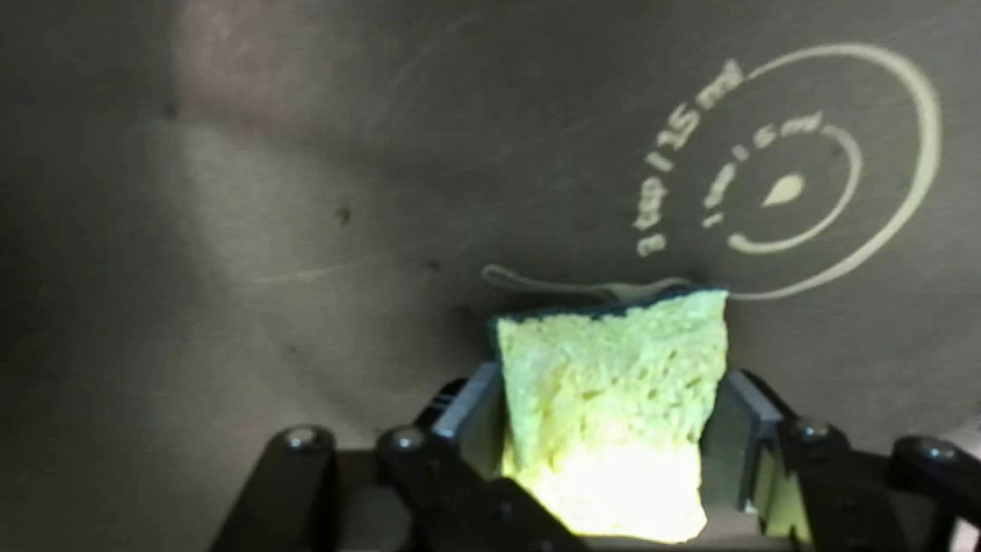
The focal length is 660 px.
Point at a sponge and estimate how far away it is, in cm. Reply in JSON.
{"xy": [611, 372], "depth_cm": 14.6}
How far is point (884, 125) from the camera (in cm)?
13.2
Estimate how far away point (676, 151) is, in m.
0.132
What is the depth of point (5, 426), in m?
0.138
